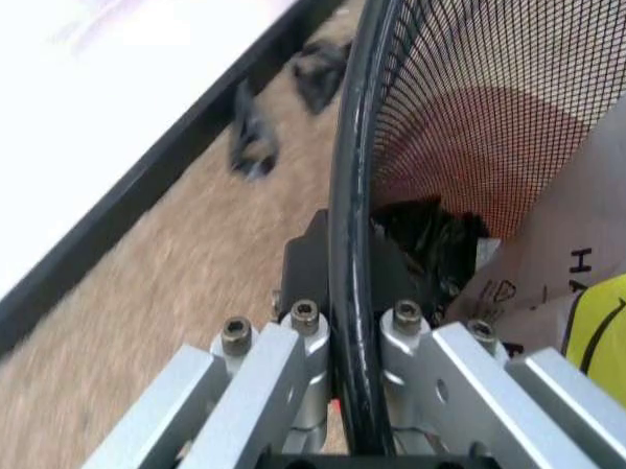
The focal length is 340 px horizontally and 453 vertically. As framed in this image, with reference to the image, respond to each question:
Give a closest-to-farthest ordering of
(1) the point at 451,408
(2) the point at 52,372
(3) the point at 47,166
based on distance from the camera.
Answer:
1. (1) the point at 451,408
2. (3) the point at 47,166
3. (2) the point at 52,372

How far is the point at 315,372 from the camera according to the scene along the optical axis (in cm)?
8.8

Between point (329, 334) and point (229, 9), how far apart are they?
0.293m

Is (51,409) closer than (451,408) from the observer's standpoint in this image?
No

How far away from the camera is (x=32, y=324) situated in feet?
0.974

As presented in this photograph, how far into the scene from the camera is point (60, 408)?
0.971 ft

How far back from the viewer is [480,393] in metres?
0.065

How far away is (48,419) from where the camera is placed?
0.294 meters

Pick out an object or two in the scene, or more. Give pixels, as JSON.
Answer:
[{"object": "trash bin", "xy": [464, 114]}]

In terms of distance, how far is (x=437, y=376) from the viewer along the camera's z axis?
7.7cm

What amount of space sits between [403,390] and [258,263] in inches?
10.42

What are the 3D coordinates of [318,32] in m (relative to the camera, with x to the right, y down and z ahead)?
(0.006, -0.178, 0.396)

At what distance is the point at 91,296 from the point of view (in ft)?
1.033

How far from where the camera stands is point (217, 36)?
30.2 cm

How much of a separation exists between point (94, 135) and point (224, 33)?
5.03 inches

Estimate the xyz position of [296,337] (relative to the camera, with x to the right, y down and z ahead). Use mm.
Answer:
(-4, 18, 79)

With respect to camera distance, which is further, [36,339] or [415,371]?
[36,339]

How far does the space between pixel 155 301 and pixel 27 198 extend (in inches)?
4.68
